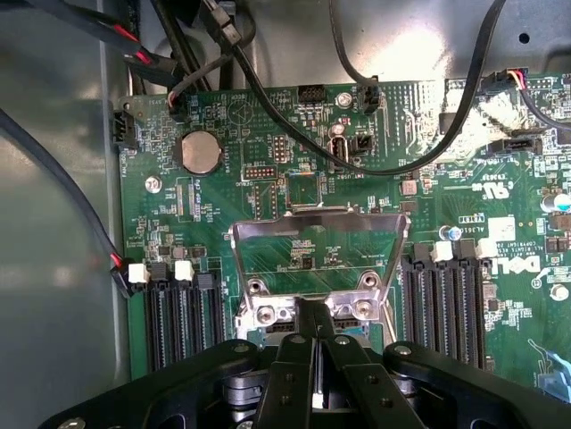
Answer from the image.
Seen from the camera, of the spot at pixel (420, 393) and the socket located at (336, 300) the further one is the socket located at (336, 300).
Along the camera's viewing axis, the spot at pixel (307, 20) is 18.4 cm out.
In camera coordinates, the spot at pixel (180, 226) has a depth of 17.0 cm.
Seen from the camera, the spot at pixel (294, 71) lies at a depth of 18.4 cm.
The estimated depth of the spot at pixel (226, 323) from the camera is 17.0 cm.
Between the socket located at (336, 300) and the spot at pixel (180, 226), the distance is 8.2 cm.
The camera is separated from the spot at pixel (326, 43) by 18.4 cm.
